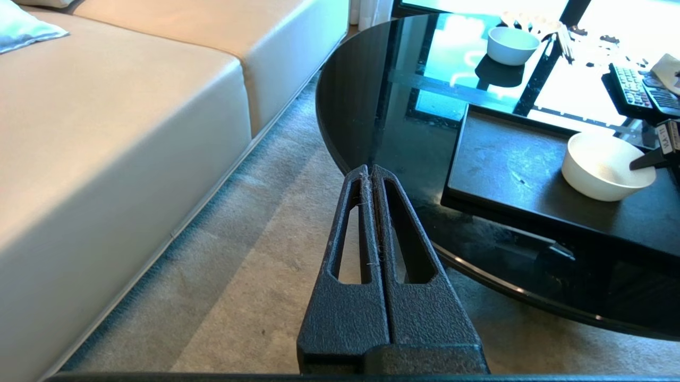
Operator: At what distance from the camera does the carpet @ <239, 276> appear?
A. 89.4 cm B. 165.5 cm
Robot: A.
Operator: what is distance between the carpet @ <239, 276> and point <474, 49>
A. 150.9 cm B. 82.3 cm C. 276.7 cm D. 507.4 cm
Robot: B.
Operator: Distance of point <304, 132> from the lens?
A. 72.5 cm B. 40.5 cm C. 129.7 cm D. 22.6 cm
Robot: C.
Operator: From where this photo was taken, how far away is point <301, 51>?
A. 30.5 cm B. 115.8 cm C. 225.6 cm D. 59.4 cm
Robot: B.
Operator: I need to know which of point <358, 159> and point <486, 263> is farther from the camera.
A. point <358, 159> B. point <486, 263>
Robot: A.
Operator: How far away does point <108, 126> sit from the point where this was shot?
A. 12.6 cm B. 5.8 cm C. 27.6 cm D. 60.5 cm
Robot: D.
